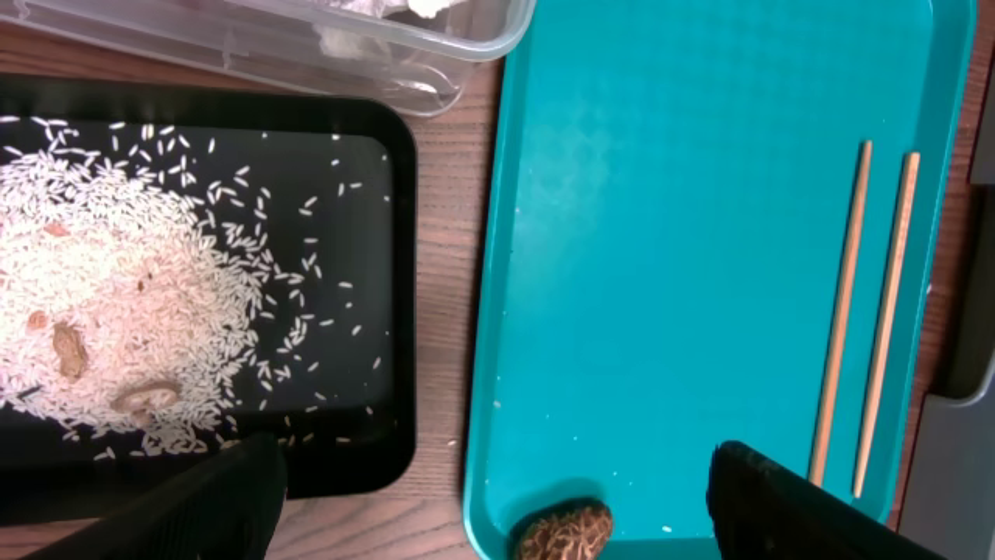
The brown food scrap at (x=67, y=341) — how far ahead of the fingertips along the approach axis? Measure in inches.
Answer: 5.1 inches
What move do the gripper fingers need, in their own frame, to reach the black tray at (x=59, y=484)? Measure in inches.
Answer: left: 8.3 inches; down: 4.8 inches; forward: 4.0 inches
What lateral correction lines the TCP up with the teal tray at (x=692, y=108)? Measure in inches.
Answer: right: 4.6 inches
how far ahead along the gripper direction is the teal tray at (x=692, y=108)
Measure in inches.
Answer: 9.7 inches
Estimate the left/right move needed to align the gripper with the brown food scrap at (x=67, y=341). Measure in inches.
Answer: left: 8.0 inches
Need the vertical delta between the gripper's pointing axis and the teal tray at (x=692, y=108) in tool coordinates. Measure in inches.
Answer: up: 1.3 inches
